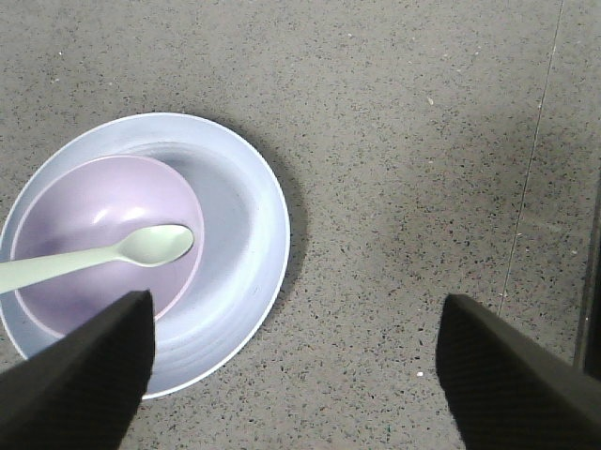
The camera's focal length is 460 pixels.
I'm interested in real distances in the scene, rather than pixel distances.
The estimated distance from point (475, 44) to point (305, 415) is 14.1in.
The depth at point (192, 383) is 12.4in.
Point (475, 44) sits 17.3in from the camera.
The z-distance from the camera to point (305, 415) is 12.9in.
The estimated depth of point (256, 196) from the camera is 14.8in.
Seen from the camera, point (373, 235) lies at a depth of 14.7in.
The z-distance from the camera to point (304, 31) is 18.1in.
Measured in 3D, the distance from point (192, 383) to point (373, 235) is 6.8in.
